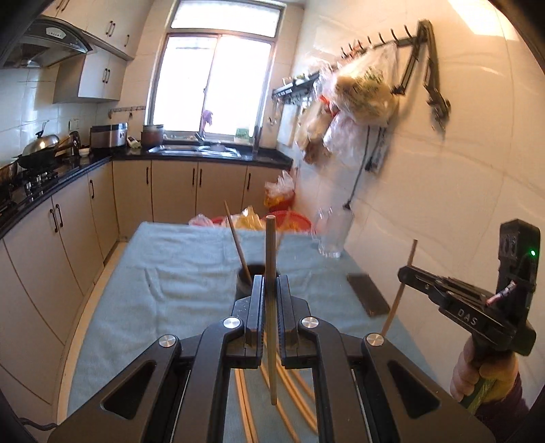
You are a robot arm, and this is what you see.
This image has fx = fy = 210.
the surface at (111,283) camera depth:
358 millimetres
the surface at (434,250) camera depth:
460 millimetres
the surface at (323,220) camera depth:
646 millimetres
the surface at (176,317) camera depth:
348 millimetres
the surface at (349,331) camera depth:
395 millimetres
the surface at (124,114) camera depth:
1446 millimetres
